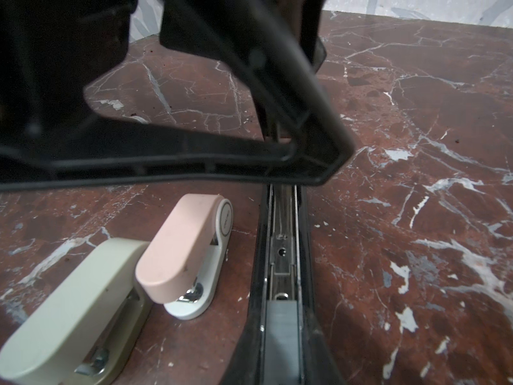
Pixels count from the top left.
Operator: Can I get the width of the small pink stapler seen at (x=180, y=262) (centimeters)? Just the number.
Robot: 4.0
